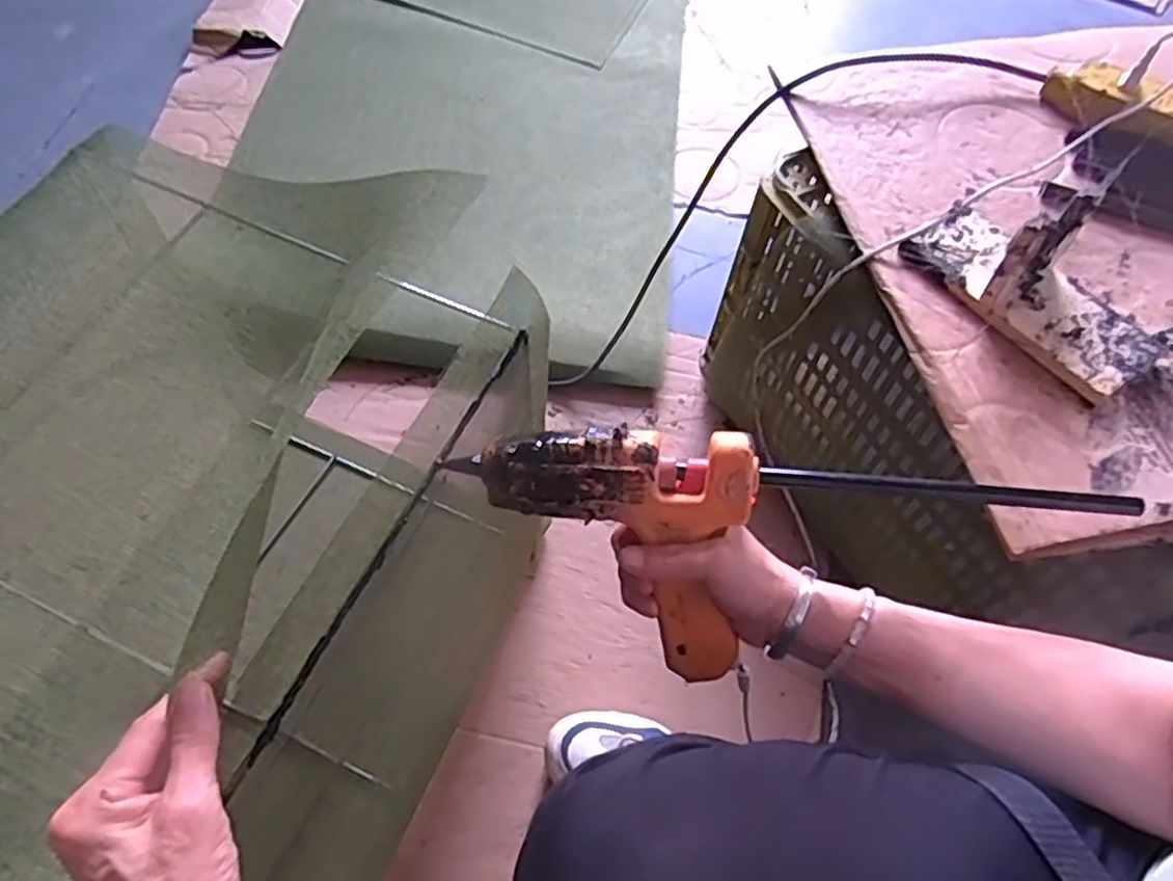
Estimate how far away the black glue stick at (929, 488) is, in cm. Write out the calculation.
Edges: (759, 473), (1145, 507)
Real span ≈ 22.1 cm
Apparent span = √((1145 - 759)² + (507 - 473)²) = 387 px
Focal length ≈ 750 px
Depth = focal length · real span / apparent span = 750 · 22.1 / 387 = 42.8 cm
